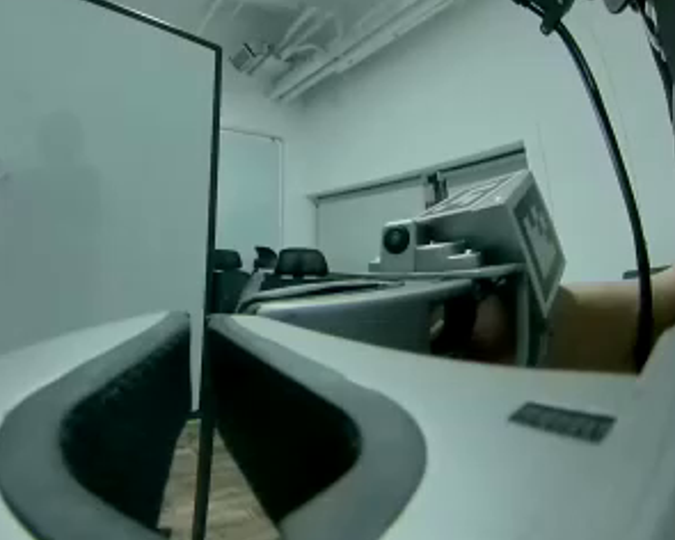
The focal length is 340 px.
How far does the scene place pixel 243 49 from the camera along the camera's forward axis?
2790 millimetres

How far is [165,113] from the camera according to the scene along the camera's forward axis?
58.4 centimetres

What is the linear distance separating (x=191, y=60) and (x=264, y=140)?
9.326ft

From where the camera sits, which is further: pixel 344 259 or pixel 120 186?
pixel 344 259

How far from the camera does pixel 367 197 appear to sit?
3279mm

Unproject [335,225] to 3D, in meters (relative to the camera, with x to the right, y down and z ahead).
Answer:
(-0.014, -0.435, 3.576)

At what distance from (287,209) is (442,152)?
159.1 cm

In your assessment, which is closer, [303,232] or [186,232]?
[186,232]

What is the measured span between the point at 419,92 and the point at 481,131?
2.045 feet

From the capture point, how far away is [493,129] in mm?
2448

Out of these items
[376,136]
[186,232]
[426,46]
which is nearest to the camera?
[186,232]

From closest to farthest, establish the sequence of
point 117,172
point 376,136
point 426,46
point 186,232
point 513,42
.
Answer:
point 117,172, point 186,232, point 513,42, point 426,46, point 376,136

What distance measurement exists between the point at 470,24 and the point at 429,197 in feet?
4.50

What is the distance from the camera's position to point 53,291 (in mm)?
453

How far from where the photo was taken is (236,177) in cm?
312.0

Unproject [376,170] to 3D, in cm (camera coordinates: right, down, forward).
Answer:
(37.4, -86.0, 314.4)

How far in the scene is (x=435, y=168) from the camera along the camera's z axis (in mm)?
2766

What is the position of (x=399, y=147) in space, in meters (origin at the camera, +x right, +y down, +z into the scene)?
(0.565, -0.997, 2.958)

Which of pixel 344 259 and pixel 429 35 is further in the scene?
pixel 344 259

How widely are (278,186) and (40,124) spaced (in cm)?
313.4

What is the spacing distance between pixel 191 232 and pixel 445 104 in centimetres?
257.5

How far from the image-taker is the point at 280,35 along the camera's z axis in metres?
2.92

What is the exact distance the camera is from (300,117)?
3.60 m
